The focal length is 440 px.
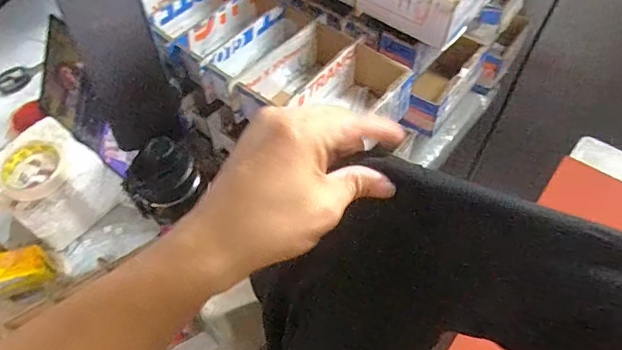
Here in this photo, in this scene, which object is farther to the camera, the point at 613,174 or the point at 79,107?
the point at 79,107

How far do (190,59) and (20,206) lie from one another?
0.314 metres

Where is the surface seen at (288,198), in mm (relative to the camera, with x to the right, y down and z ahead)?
(-12, 12, 234)

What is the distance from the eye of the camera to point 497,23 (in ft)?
2.428

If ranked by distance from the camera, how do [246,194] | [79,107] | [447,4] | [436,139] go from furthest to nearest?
[436,139], [79,107], [447,4], [246,194]

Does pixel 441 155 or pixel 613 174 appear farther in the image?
pixel 441 155

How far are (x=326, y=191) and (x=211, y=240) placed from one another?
0.067 m

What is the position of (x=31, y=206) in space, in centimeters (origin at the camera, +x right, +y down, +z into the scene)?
(-39.0, 4.3, 62.0)

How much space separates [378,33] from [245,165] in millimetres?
440

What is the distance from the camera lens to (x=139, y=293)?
0.240m

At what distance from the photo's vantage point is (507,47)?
0.848 m

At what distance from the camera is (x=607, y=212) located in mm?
549

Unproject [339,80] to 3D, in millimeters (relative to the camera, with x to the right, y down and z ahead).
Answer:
(39, -129, 603)

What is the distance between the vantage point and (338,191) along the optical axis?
0.834ft

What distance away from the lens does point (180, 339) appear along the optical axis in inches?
21.56

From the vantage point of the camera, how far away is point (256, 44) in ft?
2.080

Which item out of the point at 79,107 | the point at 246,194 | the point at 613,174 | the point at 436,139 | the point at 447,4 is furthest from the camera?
the point at 436,139

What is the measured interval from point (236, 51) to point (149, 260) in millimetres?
431

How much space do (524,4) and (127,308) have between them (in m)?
0.861

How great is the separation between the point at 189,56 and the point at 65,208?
29.5cm

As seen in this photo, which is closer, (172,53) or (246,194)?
(246,194)

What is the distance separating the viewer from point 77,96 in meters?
0.677

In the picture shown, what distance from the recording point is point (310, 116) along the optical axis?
0.245 meters
